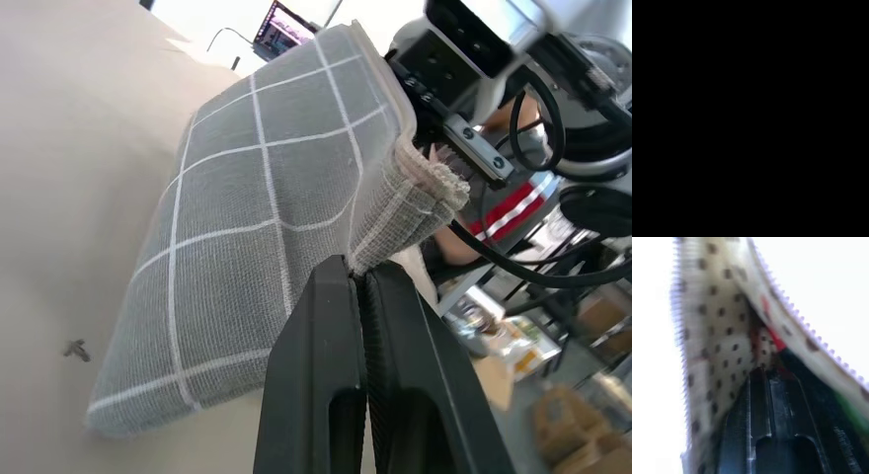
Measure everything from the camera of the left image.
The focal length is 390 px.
What is the distance between the camera and the grey plaid pouch at (266, 227)?

The camera is separated from the grey plaid pouch at (266, 227) by 5.2 inches.

Give me the range from the camera to pixel (230, 299).

The camera sees pixel (230, 299) at a depth of 4.6 inches.

Is pixel (129, 403) less than 3 inches away from where the picture was taken? Yes or no?

no

Check if pixel (267, 239) is closer to camera than pixel (587, 127). Yes or no?

yes

Please give distance of pixel (230, 299) from the grey plaid pouch at (266, 227).

A string stretched from pixel (230, 299) to the grey plaid pouch at (266, 227) would measure 1.1 inches.

Which object lies further away from the lens, pixel (267, 123) or pixel (356, 351)?

Looking at pixel (267, 123) and pixel (356, 351), the one further back is pixel (267, 123).

Is the camera more than 1.9 inches away from pixel (394, 187)? Yes or no?

yes

Pixel (587, 127) to pixel (356, 351), how far?

Straight-line distance, pixel (587, 127) to pixel (356, 351): 11.0 inches.

